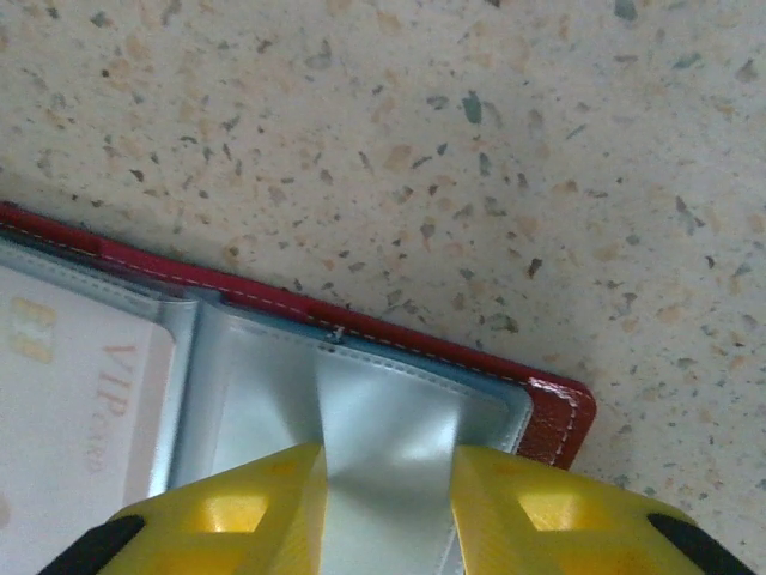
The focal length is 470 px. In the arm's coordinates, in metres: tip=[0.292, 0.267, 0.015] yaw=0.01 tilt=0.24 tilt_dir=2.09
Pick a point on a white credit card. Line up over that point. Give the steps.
White credit card: at (84, 364)
Where the gripper would land: (391, 466)
Error right in the picture ≈ -0.057 m
Error up in the picture ≈ 0.024 m
Picture right, in the arm's axes = (cos(yaw), sin(yaw)) = (cos(0.01), sin(0.01)) = (1.000, 0.010)
Picture up, in the arm's axes = (-sin(yaw), cos(yaw)) = (-0.010, 1.000)
Move = error right × picture right + error up × picture up = -0.057 × (1.000, 0.010) + 0.024 × (-0.010, 1.000) = (-0.057, 0.023) m
Goal = tip + move = (0.292, 0.267) + (-0.057, 0.023) = (0.235, 0.290) m
Length of the move = √((-0.057)² + 0.023²) = 0.061 m
Lined up already (within 0.02 m)? 0.061 ≥ 0.02, so no
